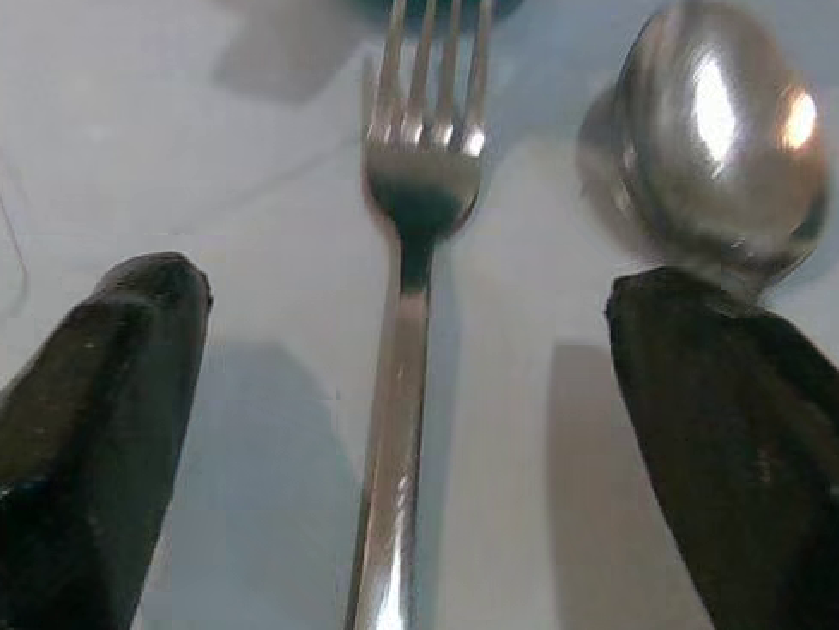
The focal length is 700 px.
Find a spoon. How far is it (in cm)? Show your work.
Location: (714, 143)
Opposite edges: (639, 32), (801, 263)
Size in the image = √((801 − 639)² + (263 − 32)²) = 282 px
True size ≈ 5.5 cm
Depth = focal length × true size / size in the image = 700 × 5.5 / 282 = 13.7 cm
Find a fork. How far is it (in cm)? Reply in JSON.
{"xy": [419, 194], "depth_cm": 13.6}
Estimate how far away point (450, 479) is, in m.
0.103
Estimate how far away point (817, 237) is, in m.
0.122
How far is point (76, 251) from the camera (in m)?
0.129
